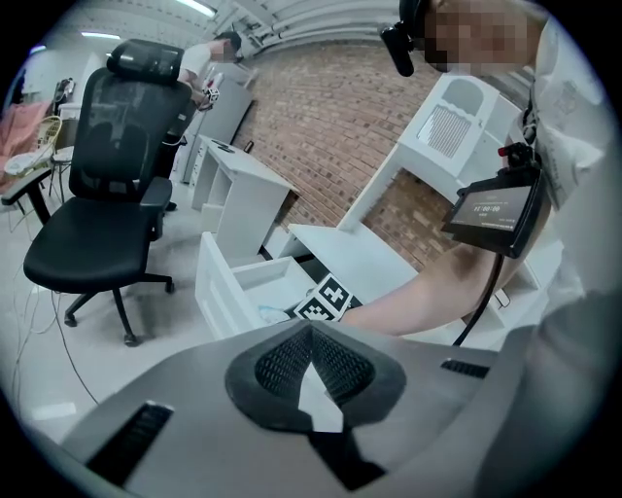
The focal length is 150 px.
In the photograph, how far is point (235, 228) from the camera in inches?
39.54

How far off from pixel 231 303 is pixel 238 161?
104.5 centimetres

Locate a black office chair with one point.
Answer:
(107, 195)

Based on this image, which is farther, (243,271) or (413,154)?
(413,154)

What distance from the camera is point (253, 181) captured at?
84.6 centimetres

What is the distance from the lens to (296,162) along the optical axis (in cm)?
120.2

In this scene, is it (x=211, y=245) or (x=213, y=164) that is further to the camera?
(x=213, y=164)

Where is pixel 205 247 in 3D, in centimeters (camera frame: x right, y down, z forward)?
(-19.3, 0.0, 24.1)

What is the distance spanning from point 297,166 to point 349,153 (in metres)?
0.468

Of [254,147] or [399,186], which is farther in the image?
[254,147]

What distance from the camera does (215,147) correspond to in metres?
0.918

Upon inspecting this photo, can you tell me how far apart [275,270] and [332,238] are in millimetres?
250

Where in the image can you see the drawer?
(238,283)

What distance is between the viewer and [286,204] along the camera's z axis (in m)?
1.303

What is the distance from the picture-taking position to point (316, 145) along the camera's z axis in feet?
3.549

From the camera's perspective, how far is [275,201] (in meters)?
1.101

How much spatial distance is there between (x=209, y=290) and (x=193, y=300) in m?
0.715

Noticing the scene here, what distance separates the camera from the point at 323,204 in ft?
3.630

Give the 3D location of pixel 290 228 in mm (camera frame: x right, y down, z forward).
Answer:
(-58, -59, 443)
